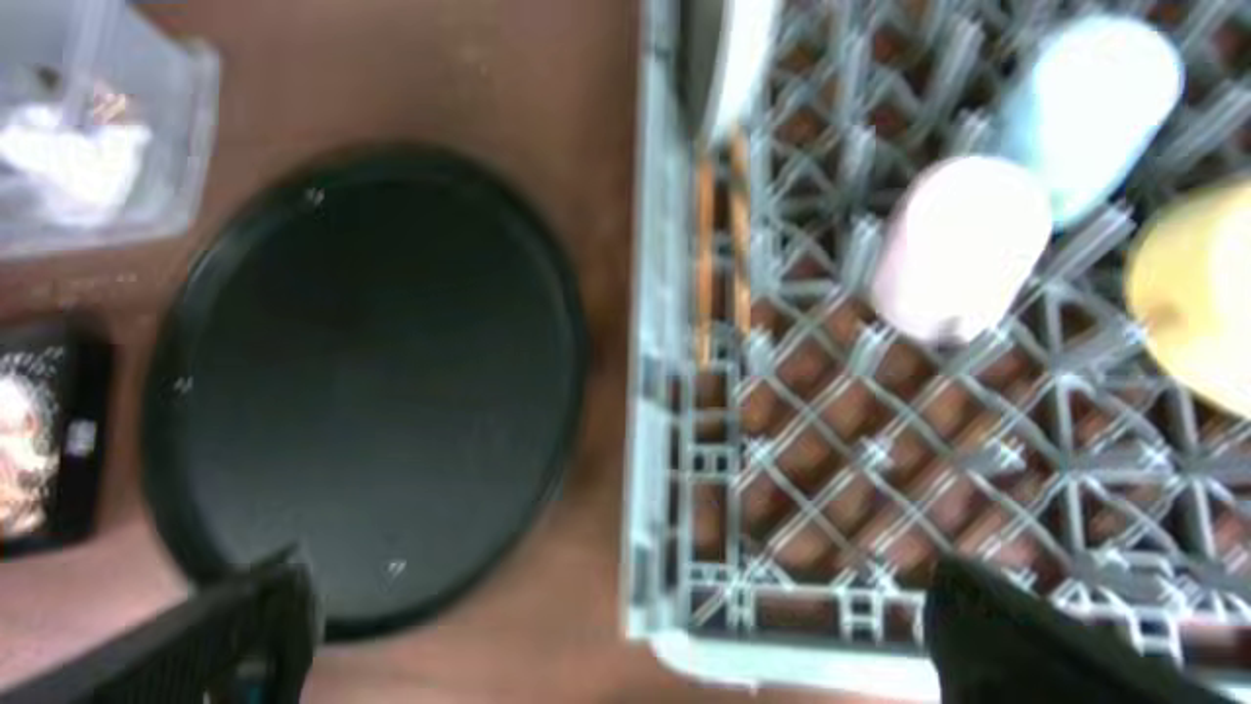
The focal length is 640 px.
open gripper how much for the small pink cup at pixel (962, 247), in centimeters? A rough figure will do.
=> 6 cm.
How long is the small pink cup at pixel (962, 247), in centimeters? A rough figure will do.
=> 10 cm.
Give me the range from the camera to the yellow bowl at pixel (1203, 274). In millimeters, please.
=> 271 mm.
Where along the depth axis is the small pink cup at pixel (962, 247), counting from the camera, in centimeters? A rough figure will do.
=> 28 cm.
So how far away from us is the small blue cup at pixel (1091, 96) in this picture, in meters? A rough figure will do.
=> 0.28 m.
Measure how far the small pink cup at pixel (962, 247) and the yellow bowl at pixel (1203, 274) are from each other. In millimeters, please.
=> 102 mm.
